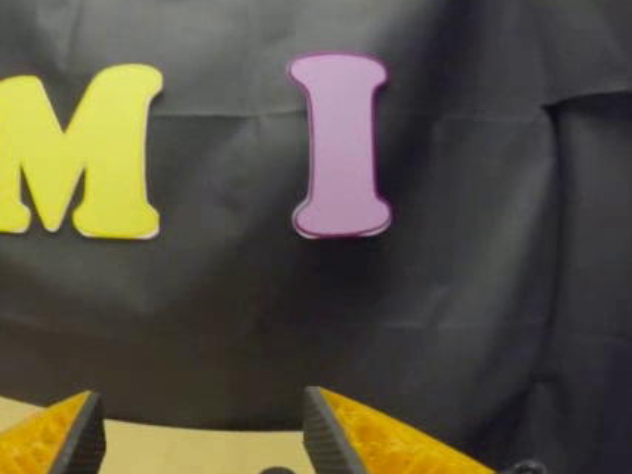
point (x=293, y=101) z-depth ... 29.8 inches
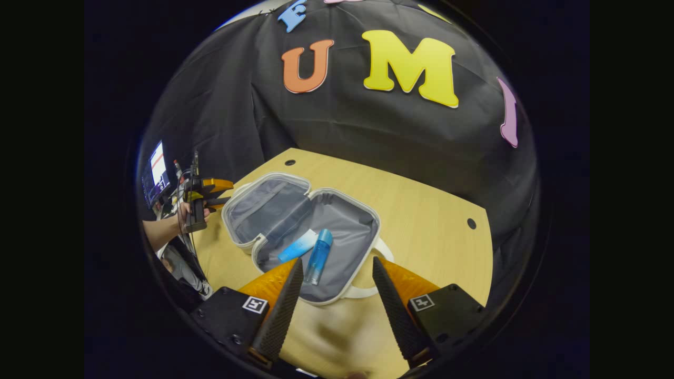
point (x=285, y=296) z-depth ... 3.7 inches
